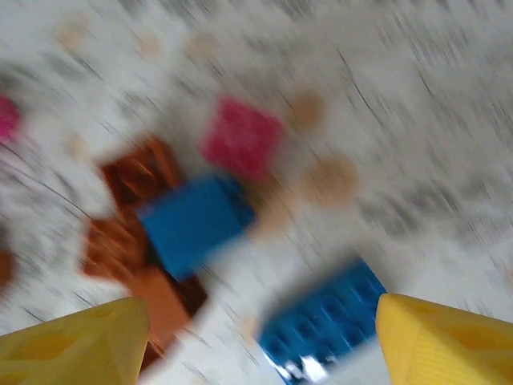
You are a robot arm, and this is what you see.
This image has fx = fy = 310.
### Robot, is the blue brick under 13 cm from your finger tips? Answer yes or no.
yes

